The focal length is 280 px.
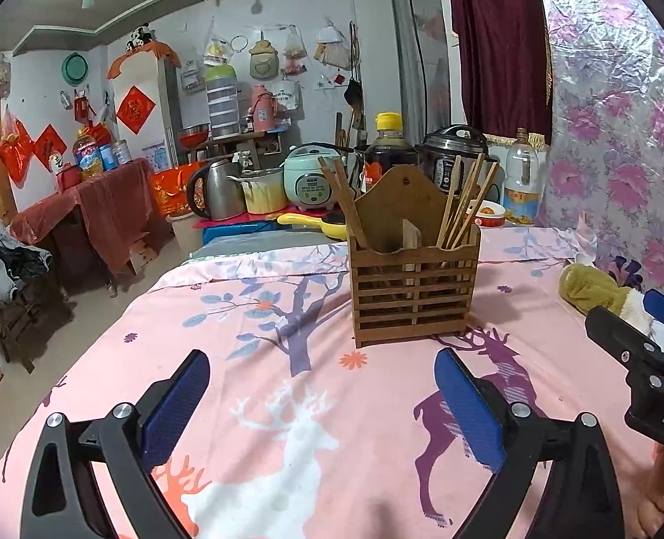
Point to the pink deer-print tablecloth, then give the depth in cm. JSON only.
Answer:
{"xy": [253, 327], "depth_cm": 35.6}

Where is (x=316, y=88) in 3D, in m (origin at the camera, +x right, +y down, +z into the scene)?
(-0.113, -1.509, 1.981)

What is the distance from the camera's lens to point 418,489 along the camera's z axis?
154 mm

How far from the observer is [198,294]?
1.508ft

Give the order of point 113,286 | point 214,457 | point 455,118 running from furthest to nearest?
point 113,286 → point 455,118 → point 214,457

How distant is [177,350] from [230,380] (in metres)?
0.11

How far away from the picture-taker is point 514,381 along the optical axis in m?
0.23

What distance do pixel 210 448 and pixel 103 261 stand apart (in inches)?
69.32

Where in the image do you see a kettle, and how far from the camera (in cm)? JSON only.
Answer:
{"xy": [217, 189], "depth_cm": 90.8}

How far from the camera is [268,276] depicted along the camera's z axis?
1.646 feet

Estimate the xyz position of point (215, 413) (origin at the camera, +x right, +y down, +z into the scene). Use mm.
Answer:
(-112, 140, 230)

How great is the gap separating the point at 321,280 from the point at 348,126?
209.2cm

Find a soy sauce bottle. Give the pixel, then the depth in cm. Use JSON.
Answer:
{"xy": [388, 155], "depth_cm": 32.2}

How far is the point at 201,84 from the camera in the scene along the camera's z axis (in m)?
1.84

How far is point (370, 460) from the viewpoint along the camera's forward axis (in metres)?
0.18

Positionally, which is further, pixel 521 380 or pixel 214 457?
pixel 521 380

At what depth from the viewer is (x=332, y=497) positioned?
155 millimetres

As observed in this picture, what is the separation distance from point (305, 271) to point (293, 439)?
0.33 m

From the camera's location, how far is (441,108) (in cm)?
189.2

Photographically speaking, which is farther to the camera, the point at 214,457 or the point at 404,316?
the point at 404,316

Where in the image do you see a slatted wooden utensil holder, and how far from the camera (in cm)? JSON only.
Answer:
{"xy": [408, 292], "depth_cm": 29.5}
